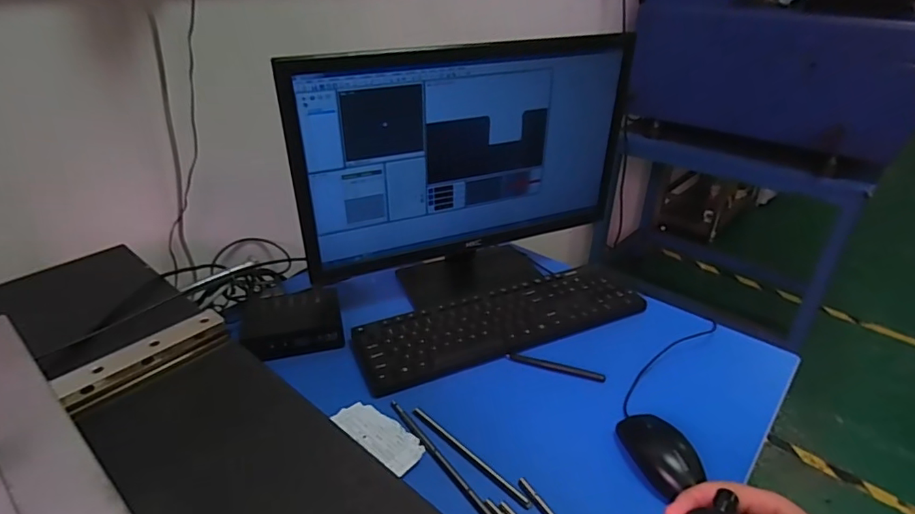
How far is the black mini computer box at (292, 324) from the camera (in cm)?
72.8
